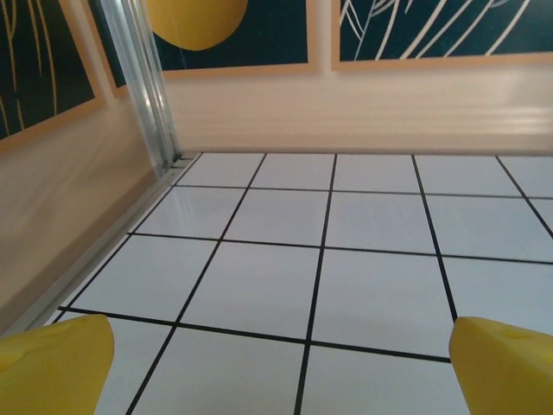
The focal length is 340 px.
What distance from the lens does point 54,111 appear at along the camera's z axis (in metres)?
0.37

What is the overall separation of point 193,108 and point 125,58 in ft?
0.37

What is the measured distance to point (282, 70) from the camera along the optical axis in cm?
46.3

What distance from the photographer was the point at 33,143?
0.34m

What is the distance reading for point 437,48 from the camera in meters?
0.41

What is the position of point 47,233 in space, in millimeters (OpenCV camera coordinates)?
(-241, 25, 358)

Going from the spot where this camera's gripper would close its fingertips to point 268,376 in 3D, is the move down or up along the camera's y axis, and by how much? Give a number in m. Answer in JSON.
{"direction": "down", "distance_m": 0.071}

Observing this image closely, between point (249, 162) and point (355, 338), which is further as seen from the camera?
point (249, 162)

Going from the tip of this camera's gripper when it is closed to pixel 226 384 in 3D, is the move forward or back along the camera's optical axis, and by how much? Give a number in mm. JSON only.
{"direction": "forward", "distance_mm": 119}

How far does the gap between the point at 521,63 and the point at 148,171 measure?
20.48 inches

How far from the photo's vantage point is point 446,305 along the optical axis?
0.812ft

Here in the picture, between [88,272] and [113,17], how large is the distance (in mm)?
327

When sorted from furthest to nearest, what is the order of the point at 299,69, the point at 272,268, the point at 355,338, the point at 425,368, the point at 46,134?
the point at 299,69 > the point at 46,134 > the point at 272,268 > the point at 355,338 > the point at 425,368

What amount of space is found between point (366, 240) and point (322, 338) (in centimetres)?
11.3

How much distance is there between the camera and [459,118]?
1.461ft

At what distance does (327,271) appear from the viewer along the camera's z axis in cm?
28.7

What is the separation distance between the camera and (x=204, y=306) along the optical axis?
26.8 centimetres

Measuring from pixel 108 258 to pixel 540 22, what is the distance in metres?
0.53

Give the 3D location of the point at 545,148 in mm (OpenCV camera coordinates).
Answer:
(353, -80, 441)

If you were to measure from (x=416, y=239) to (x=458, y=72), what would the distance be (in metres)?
0.24

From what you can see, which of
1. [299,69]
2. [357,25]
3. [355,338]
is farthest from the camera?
[299,69]

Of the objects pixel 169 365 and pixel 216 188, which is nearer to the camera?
pixel 169 365

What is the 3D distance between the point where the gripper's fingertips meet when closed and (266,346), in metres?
0.15

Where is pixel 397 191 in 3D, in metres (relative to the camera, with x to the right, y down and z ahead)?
(0.137, -0.020, 0.379)

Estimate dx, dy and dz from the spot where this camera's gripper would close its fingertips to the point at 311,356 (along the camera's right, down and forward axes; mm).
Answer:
(23, 62, 130)

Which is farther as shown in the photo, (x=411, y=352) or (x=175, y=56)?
(x=175, y=56)

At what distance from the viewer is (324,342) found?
0.23m
